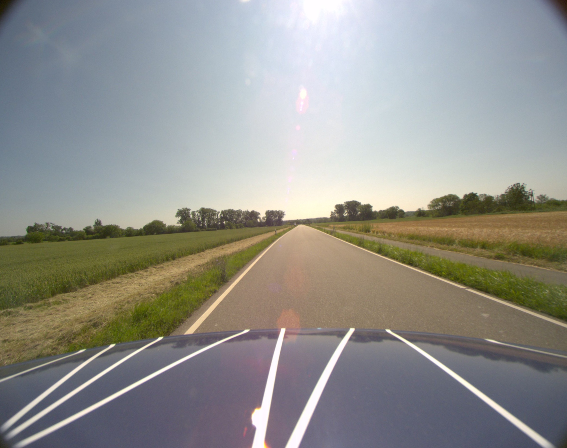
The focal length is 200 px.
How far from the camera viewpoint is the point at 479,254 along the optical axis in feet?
30.9

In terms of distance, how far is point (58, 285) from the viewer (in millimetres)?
8079

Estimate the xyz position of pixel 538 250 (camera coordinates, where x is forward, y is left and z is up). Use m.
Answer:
(7.87, -9.85, -1.03)

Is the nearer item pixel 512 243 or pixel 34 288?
pixel 34 288

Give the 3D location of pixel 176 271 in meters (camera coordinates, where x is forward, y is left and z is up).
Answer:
(10.78, 5.66, -2.53)

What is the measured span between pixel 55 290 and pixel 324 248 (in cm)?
1249

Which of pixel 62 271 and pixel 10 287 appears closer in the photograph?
pixel 10 287

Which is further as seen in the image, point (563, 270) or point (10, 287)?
point (10, 287)

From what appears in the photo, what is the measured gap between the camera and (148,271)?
11.3m

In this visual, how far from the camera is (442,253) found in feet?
35.3

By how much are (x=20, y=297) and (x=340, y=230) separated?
120 ft

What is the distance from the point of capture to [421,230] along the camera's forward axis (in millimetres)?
19090

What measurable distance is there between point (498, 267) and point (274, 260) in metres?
8.46

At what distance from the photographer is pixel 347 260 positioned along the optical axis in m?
8.71

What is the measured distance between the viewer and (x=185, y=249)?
17.3 m

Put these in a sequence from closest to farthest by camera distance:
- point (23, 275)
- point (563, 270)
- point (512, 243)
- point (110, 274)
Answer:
1. point (563, 270)
2. point (512, 243)
3. point (110, 274)
4. point (23, 275)

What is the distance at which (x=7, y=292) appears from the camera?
6965 mm

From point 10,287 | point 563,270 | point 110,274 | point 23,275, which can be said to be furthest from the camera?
point 23,275

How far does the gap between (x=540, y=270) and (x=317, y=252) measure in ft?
26.5

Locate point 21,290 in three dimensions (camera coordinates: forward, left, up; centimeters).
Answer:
(722, 929, -235)

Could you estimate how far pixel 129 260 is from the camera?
12519 mm

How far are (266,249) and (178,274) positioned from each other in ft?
17.2

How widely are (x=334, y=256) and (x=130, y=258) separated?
43.7 ft
